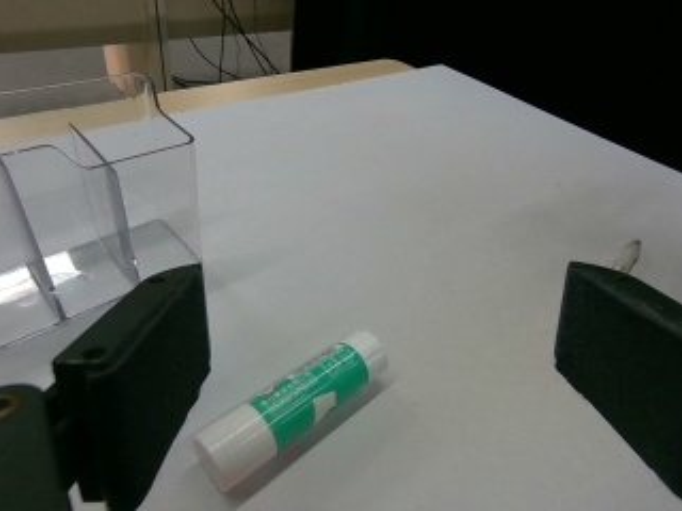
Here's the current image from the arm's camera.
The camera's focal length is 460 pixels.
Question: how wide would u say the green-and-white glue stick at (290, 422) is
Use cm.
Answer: 2.6 centimeters, roughly.

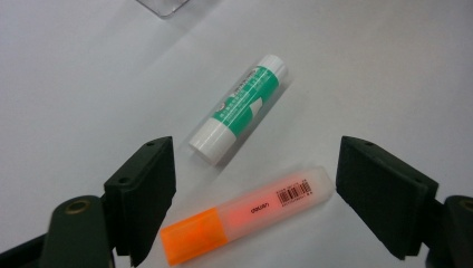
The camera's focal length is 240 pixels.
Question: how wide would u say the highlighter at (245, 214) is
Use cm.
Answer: 2.3 centimeters, roughly.

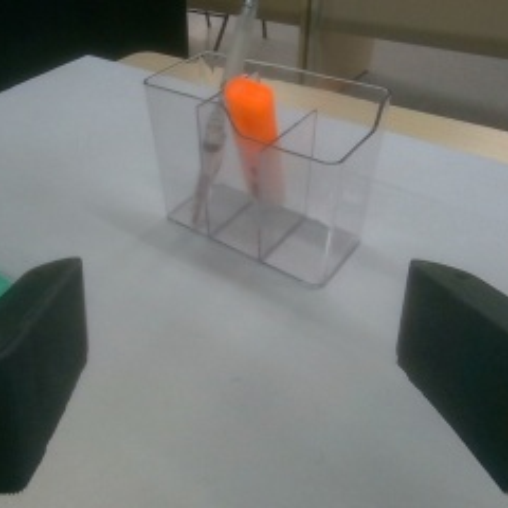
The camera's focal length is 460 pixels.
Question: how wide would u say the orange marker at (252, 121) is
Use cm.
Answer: 2.2 centimeters, roughly.

